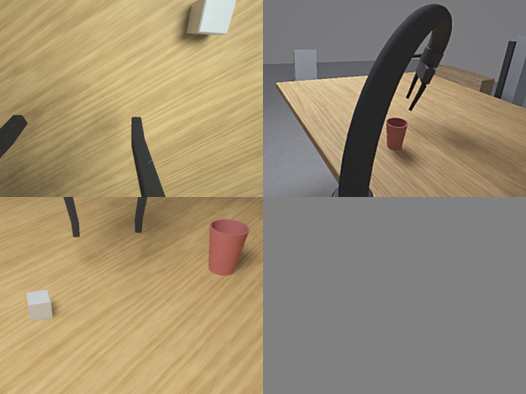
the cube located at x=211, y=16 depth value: 14.9 centimeters
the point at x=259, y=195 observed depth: 32.1 centimeters
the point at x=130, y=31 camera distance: 18.0 centimeters
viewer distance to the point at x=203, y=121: 23.7 centimeters
